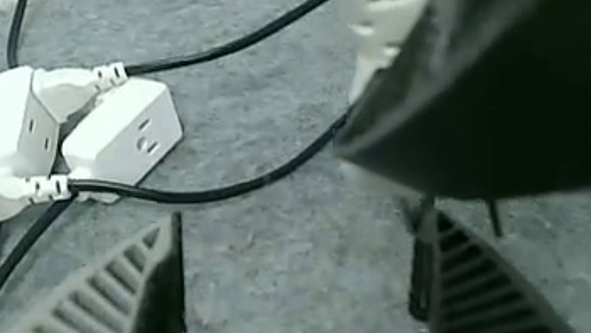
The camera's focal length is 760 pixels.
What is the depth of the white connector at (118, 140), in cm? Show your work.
Actual size ≈ 5.1 cm
Opposite edges: (81, 178), (168, 91)
Size in the image = √((168 − 81)² + (178 − 91)²) = 123 px
Depth = focal length × actual size ÷ size in the image = 760 × 5.1 ÷ 123 = 31.5 cm
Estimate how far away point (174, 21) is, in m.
0.417
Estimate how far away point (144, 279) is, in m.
0.105
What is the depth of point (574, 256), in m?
0.262
